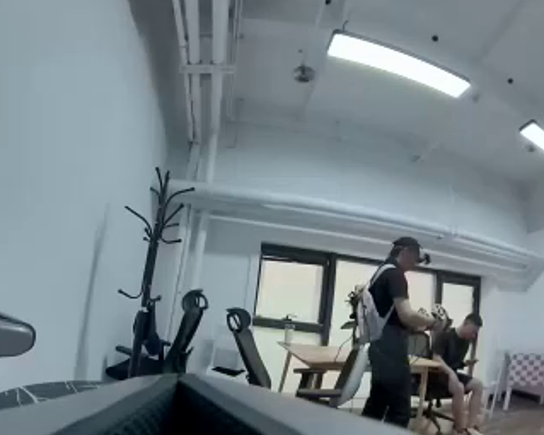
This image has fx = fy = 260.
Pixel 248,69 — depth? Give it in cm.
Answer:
254 cm
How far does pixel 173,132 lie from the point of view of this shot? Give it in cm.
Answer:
276 cm
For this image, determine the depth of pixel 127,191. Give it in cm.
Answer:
158 cm
